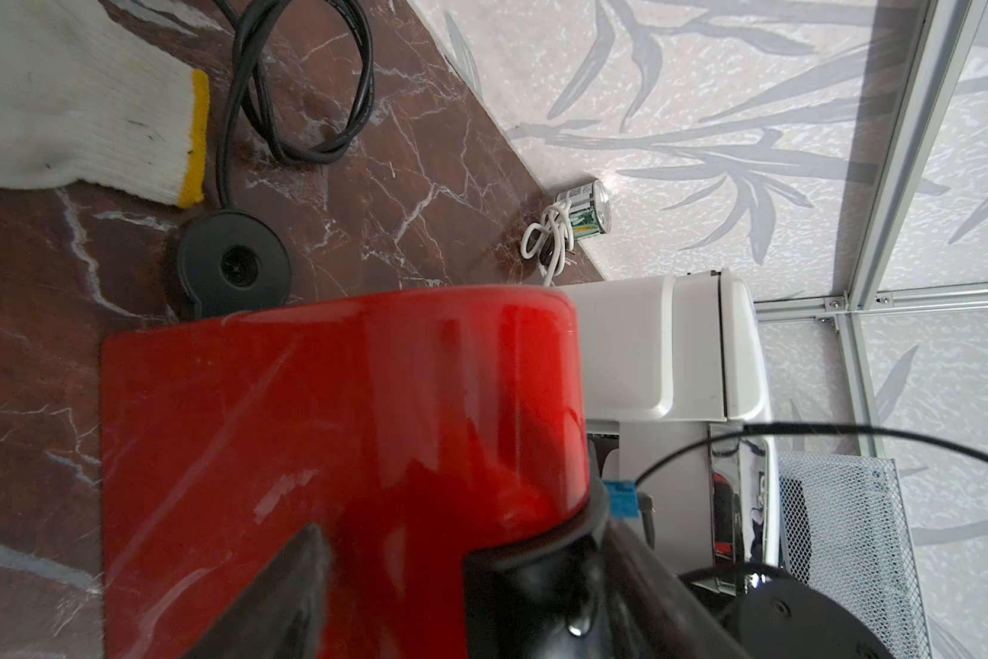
**Question:** The cloth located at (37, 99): still ahead of the fingertips after they advance 30 cm in the direction they face?
(A) No
(B) Yes
**Answer:** (A) No

**Question:** In order to align with the cloth, should the arm translate left or right?
(A) left
(B) right
**Answer:** (A) left

**Question:** Am I supposed to move up or down in my camera frame to point at the cloth?
(A) down
(B) up
**Answer:** (B) up

